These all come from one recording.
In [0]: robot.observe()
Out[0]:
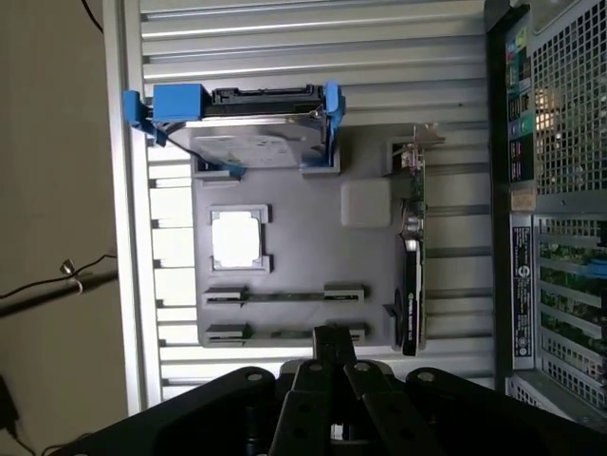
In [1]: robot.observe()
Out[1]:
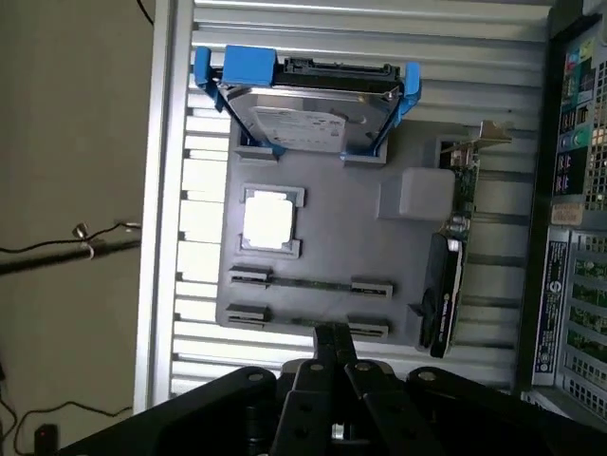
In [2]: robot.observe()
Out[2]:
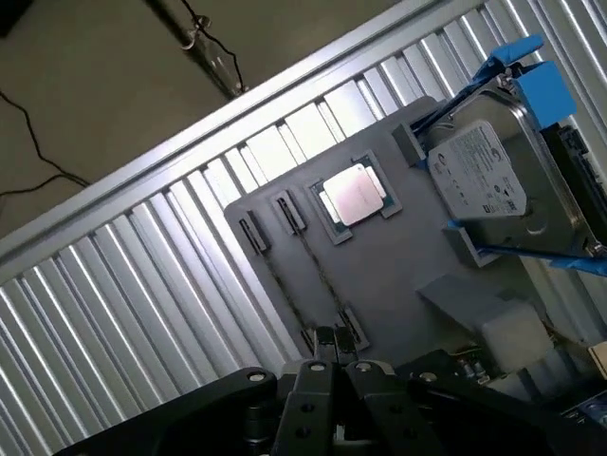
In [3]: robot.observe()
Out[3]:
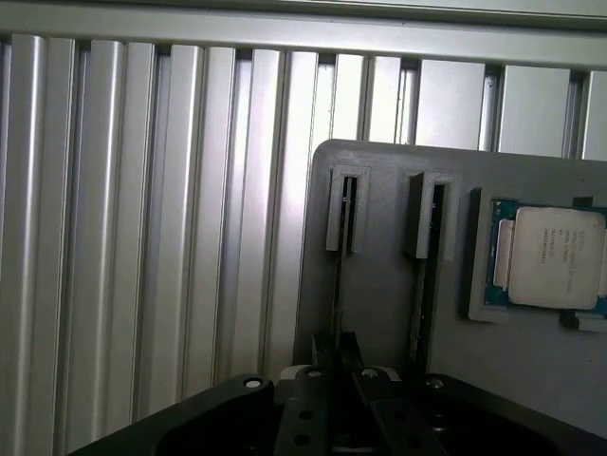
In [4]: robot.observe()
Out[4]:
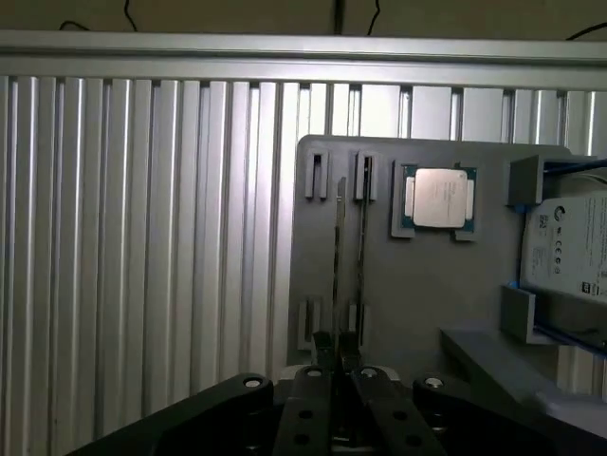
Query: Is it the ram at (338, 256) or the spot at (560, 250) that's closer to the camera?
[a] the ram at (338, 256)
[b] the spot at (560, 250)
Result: b
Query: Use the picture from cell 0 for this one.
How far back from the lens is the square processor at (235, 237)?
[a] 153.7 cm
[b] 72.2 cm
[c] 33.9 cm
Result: c
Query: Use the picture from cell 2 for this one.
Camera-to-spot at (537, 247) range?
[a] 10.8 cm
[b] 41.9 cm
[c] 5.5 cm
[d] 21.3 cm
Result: d
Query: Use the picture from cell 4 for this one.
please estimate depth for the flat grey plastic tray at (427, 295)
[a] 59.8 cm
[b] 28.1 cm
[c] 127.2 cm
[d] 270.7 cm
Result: b
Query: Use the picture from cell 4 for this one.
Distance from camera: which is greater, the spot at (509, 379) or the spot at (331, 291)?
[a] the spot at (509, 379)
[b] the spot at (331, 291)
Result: b
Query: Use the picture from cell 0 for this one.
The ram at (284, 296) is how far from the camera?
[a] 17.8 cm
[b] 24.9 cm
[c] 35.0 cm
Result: c
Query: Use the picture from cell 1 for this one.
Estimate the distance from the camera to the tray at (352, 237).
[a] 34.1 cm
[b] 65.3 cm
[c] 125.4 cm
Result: a
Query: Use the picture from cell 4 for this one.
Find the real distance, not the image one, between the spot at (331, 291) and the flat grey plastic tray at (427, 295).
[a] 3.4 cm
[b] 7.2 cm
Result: b
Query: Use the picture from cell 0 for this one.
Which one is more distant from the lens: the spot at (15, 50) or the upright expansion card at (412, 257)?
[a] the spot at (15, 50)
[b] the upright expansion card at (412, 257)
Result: a
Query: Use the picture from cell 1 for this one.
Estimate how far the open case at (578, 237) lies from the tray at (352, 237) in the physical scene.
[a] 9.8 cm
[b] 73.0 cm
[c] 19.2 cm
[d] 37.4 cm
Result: c
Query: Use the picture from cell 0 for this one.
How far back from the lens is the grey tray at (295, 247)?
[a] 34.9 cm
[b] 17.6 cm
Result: a
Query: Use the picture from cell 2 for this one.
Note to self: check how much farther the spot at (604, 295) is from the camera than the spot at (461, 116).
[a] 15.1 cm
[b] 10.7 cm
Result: b
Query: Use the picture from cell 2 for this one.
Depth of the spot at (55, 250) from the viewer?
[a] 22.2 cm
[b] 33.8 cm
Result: b
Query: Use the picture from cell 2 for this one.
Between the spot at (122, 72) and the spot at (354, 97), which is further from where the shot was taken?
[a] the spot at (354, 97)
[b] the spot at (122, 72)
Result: b
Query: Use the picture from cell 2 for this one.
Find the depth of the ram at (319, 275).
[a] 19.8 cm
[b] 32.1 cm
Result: b
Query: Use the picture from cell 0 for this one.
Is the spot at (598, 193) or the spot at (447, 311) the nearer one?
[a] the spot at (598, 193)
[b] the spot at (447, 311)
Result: a
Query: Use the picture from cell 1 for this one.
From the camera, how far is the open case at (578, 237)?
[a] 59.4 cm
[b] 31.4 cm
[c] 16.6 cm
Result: b
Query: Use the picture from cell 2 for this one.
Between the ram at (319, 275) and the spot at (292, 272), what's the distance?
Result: 2.4 cm.
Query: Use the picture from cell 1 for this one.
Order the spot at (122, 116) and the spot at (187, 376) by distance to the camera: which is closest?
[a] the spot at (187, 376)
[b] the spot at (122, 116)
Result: a
